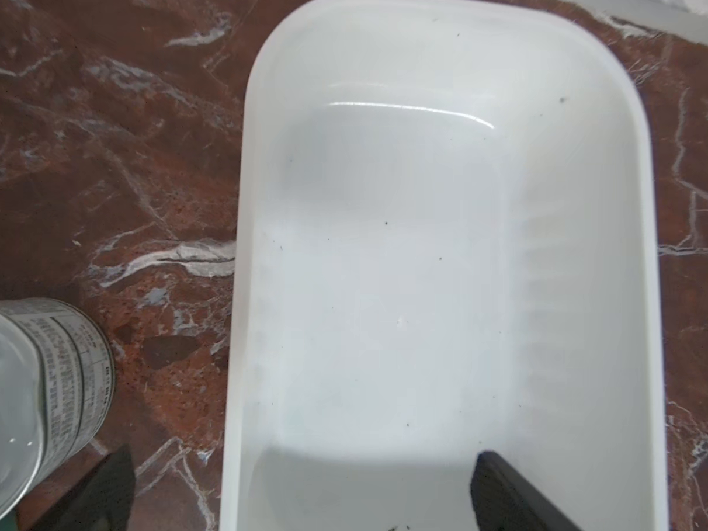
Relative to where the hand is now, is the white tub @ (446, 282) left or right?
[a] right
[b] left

a

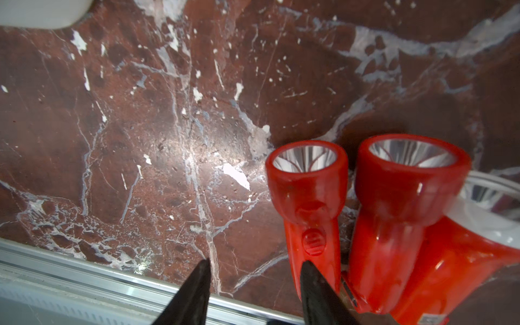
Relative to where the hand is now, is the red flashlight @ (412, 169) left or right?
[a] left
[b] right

b

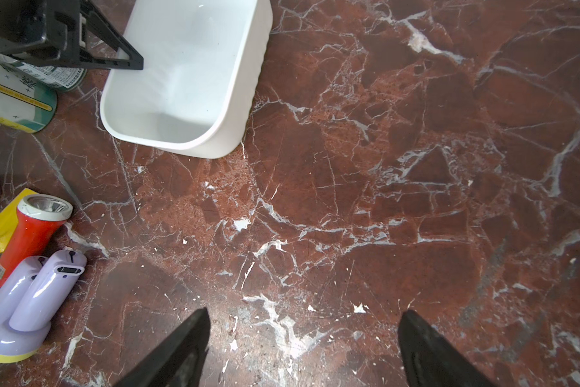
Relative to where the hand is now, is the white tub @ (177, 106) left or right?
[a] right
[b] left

b

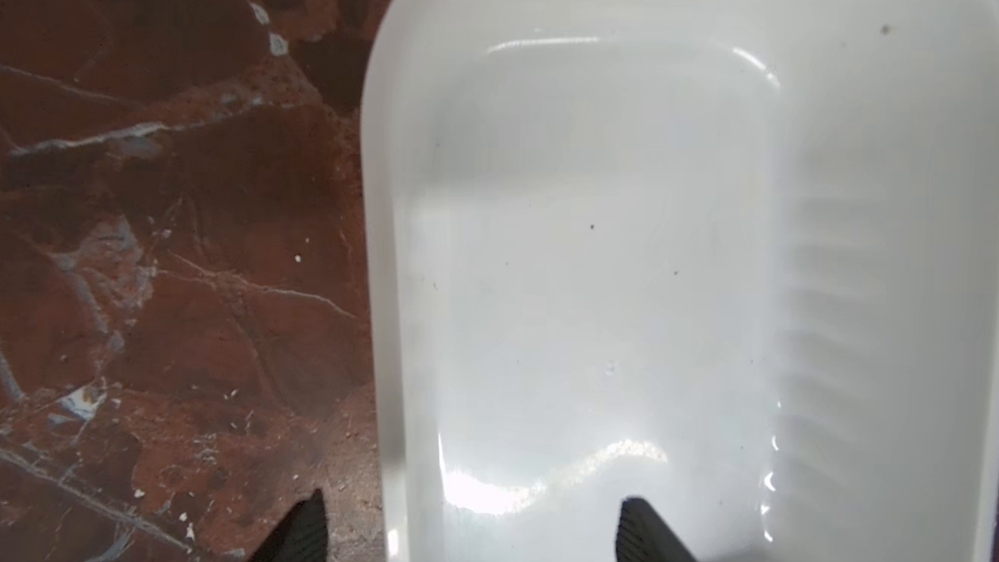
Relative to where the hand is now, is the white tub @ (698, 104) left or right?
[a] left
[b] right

b

